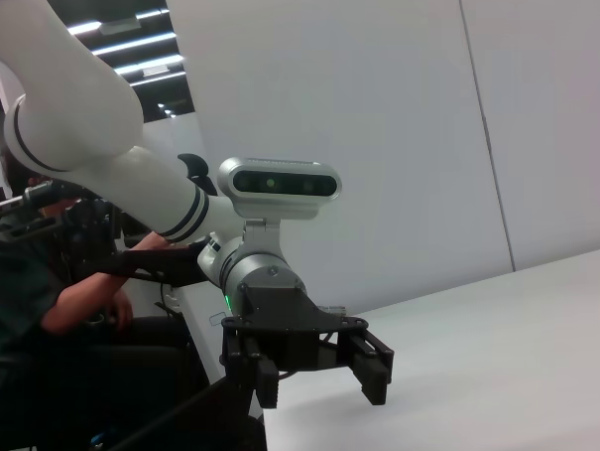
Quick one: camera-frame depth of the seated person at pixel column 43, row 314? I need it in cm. 165.6
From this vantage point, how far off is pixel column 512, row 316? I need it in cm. 69.7
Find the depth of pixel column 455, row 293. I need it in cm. 85.3
